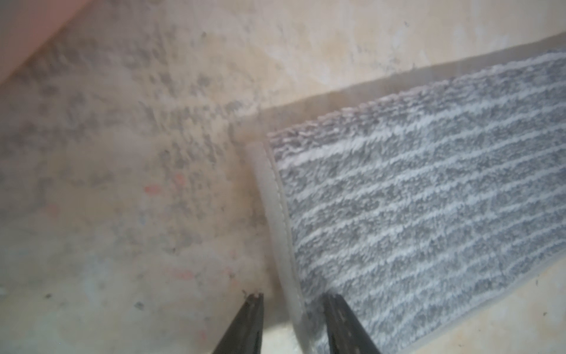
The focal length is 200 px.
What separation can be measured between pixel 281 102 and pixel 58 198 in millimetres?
86

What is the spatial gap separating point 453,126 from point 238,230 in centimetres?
11.3

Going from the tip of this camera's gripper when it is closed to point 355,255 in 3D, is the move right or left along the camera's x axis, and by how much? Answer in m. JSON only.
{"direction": "right", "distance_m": 0.033}

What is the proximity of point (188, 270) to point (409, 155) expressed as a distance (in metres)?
0.109

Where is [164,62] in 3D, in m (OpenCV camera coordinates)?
(-0.043, -0.040, 0.071)

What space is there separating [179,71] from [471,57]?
137mm

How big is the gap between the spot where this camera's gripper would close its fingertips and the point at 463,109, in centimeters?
12.1

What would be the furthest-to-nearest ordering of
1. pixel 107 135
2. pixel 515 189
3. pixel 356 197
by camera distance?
pixel 515 189 → pixel 356 197 → pixel 107 135

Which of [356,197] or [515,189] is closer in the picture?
[356,197]

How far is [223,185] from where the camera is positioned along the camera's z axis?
8.0 centimetres

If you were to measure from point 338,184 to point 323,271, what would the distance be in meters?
0.039

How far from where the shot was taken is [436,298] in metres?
0.111

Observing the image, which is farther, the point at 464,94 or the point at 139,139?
the point at 464,94

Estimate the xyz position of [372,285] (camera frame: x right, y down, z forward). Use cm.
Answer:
(4.4, 5.0, 10.0)

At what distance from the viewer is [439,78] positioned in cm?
9.6

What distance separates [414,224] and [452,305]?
0.194ft

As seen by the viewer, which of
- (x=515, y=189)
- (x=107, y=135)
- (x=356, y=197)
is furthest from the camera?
(x=515, y=189)

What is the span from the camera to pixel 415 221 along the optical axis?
10.0 cm

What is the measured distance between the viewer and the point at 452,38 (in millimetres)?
97

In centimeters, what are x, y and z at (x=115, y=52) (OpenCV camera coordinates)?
(-5.8, -4.1, 6.7)

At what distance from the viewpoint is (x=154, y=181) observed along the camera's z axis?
0.074 m

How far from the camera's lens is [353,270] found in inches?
3.78

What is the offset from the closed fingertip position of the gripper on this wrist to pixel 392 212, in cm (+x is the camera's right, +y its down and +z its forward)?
(5.2, -3.6, 0.1)

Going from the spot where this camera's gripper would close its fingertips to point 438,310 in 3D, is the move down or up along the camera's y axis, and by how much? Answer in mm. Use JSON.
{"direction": "down", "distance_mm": 19}

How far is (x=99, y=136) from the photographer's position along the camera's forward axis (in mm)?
69

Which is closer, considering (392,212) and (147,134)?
(147,134)

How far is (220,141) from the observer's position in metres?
0.078
